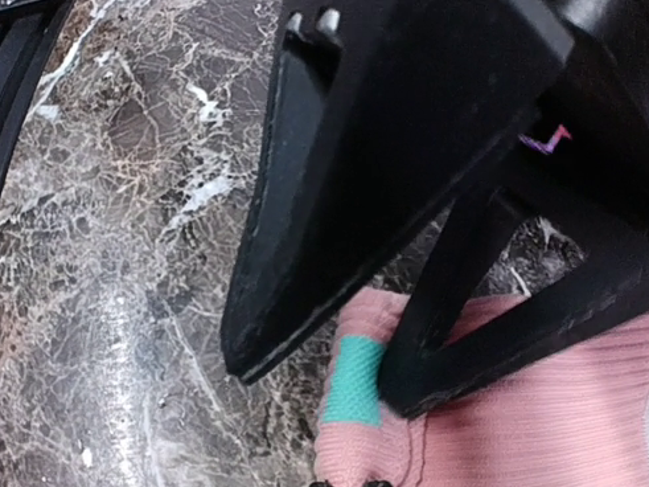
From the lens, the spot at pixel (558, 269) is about 14 centimeters away.
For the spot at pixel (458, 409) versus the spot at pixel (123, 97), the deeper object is the spot at pixel (123, 97).
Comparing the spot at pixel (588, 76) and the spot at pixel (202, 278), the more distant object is the spot at pixel (202, 278).
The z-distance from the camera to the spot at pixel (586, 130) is 7 centimeters.
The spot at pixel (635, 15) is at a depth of 4 centimeters.
